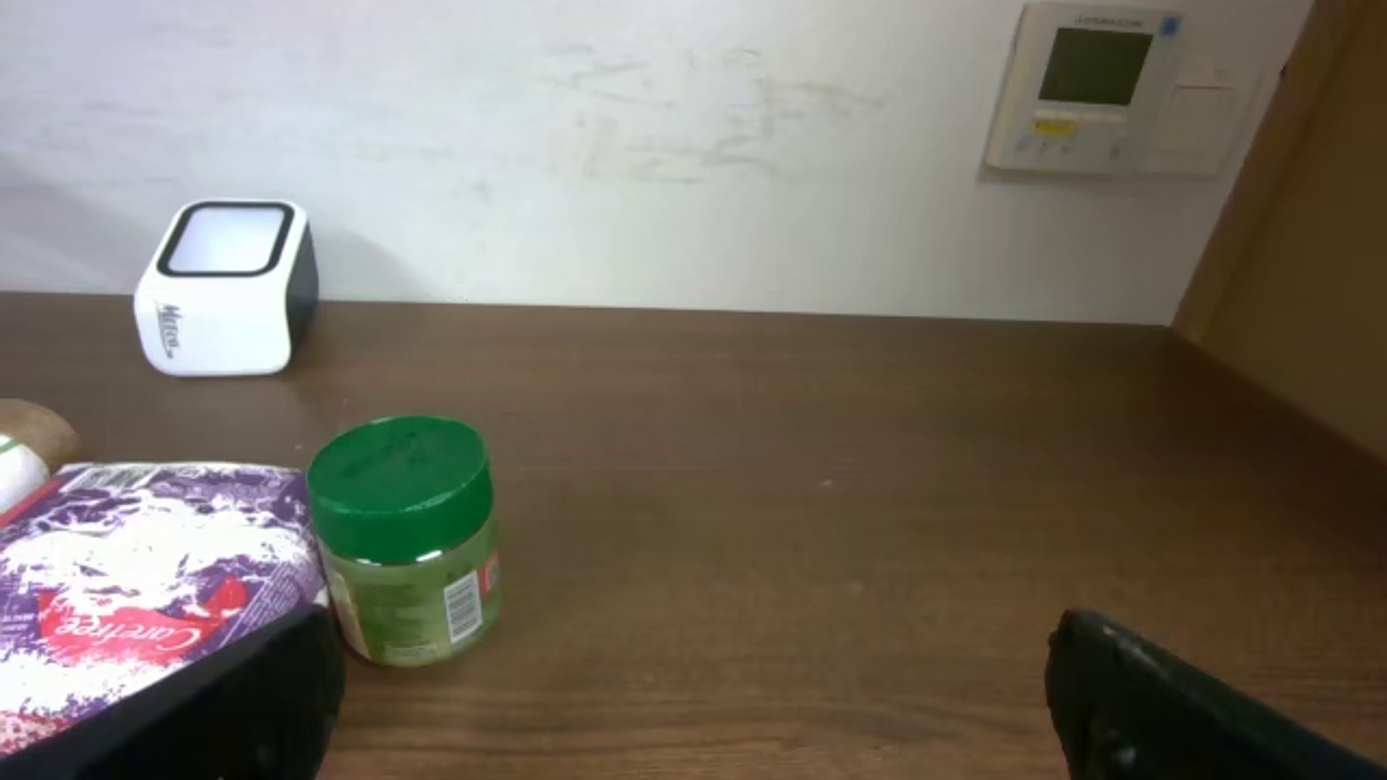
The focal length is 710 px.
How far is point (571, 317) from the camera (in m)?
0.608
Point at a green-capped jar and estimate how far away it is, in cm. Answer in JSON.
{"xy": [402, 473], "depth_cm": 26.5}
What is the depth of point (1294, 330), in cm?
59.0
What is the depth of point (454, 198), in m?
0.575
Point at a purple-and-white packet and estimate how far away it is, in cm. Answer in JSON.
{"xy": [157, 551], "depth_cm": 25.0}
